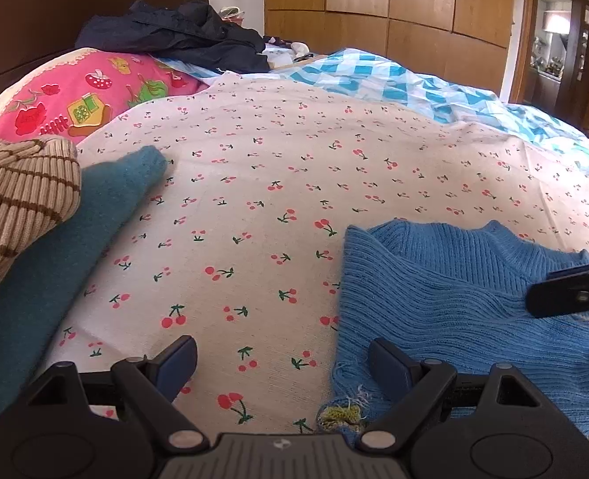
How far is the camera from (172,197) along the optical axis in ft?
0.931

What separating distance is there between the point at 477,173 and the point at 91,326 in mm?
415

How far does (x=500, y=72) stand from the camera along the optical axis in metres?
1.675

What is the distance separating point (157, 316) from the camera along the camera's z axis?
0.172 metres

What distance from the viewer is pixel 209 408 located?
130 millimetres

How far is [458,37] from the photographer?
1.634 metres

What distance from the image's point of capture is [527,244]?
0.746 ft

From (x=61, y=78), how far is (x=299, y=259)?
476 millimetres

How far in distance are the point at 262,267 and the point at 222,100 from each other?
375mm

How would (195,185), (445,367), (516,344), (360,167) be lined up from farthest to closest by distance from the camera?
(360,167) → (195,185) → (516,344) → (445,367)

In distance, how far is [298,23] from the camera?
1.895 meters

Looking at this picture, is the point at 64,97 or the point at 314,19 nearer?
the point at 64,97

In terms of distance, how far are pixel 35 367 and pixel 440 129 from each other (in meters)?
0.603

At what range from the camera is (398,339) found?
0.521 ft

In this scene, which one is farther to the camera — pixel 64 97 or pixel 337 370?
pixel 64 97

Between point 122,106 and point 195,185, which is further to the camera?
point 122,106

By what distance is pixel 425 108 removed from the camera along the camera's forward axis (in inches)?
23.02

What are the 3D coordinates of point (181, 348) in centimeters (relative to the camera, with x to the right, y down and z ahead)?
(-4.4, 4.2, 11.7)

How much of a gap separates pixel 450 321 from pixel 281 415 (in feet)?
0.334

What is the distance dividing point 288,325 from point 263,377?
1.38 inches

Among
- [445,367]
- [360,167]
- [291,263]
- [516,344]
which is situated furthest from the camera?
[360,167]

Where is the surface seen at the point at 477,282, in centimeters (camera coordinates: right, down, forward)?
(12.6, 2.7, 19.9)

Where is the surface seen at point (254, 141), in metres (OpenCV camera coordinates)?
(-0.044, -0.111, 0.355)
